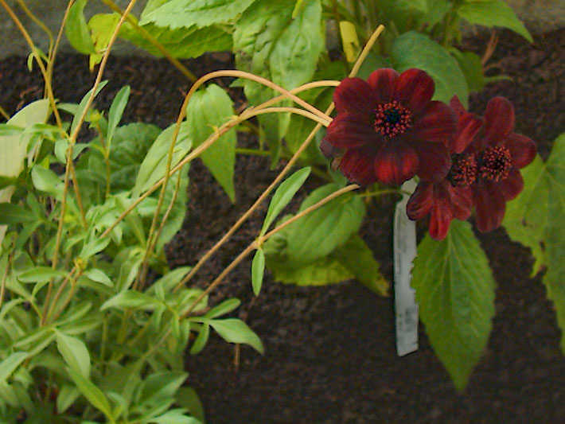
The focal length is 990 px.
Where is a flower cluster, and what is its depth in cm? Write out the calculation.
Location: (429, 147)
Edges: (335, 104), (521, 188)
Size in pixels = √((521 - 335)² + (188 - 104)²) = 204 px
Physical size ≈ 7.0 cm
Depth = focal length × physical size / size in pixels = 990 × 7.0 / 204 = 34.0 cm
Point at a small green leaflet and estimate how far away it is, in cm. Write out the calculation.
Location: (454, 299)
Edges: (451, 223), (462, 388)
Size in pixels = √((462 - 451)² + (388 - 223)²) = 165 px
Physical size ≈ 8.0 cm
Depth = focal length × physical size / size in pixels = 990 × 8.0 / 165 = 48.0 cm
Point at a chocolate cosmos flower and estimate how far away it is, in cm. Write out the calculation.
Location: (452, 184)
Edges: (430, 234), (476, 116)
Size in pixels = √((476 - 430)² + (234 - 116)²) = 127 px
Physical size ≈ 4.4 cm
Depth = focal length × physical size / size in pixels = 990 × 4.4 / 127 = 34.3 cm
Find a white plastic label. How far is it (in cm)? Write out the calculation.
Location: (405, 275)
Edges: (403, 184), (405, 353)
Size in pixels = √((405 - 403)² + (353 - 184)²) = 169 px
Physical size ≈ 8.8 cm
Depth = focal length × physical size / size in pixels = 990 × 8.8 / 169 = 51.6 cm
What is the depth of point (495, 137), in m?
0.367
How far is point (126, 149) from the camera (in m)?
0.481
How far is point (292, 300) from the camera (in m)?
0.550
